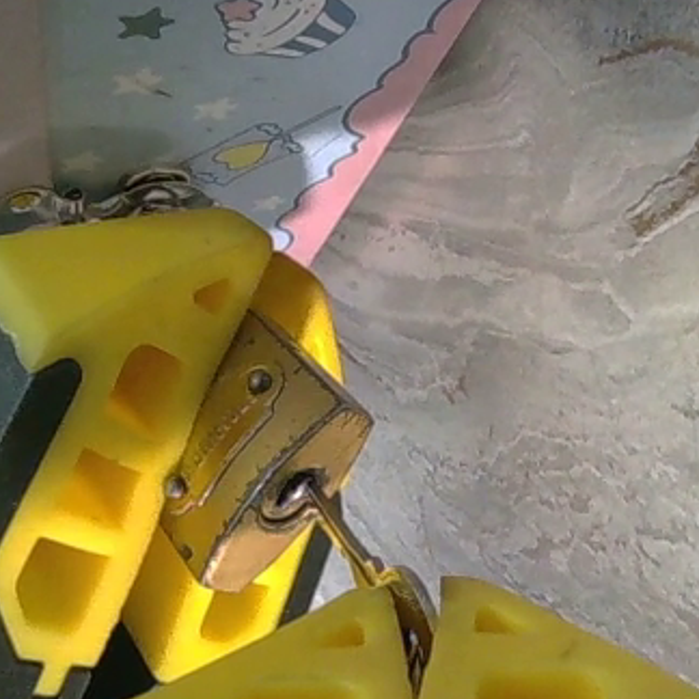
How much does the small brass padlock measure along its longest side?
1.2 inches
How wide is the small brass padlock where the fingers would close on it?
0.8 inches
